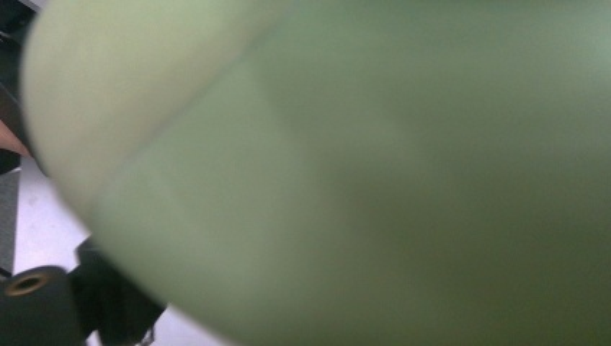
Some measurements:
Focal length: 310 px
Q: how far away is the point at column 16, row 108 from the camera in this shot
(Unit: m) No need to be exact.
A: 0.17 m
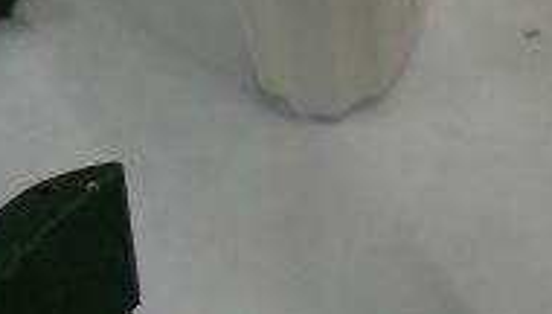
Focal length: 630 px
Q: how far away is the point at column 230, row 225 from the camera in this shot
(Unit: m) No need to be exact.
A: 0.19 m
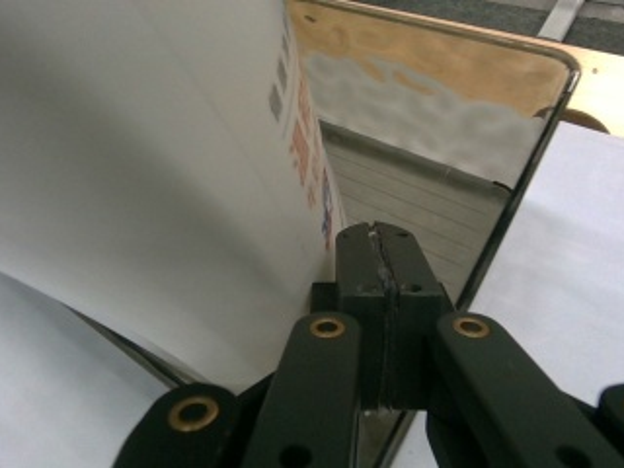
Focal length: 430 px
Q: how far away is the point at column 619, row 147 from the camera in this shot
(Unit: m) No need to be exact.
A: 0.20 m
